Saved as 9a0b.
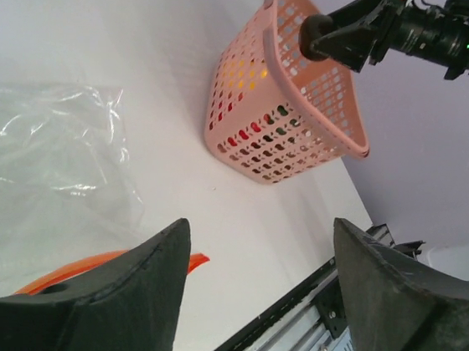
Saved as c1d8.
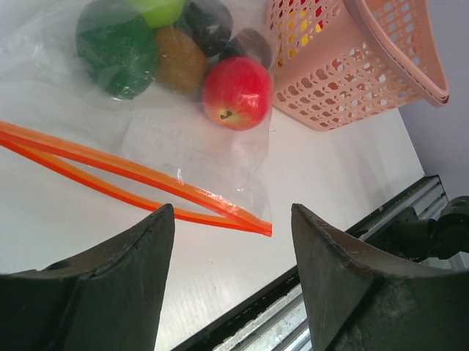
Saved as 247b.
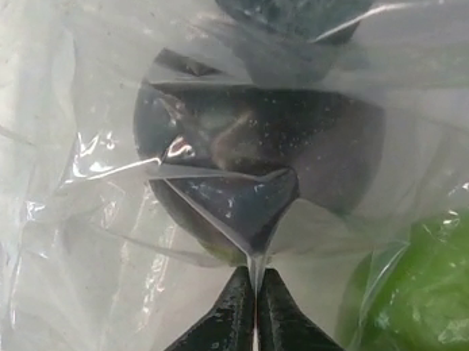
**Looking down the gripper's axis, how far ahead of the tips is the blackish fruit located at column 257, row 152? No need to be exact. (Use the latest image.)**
Around 1 inch to go.

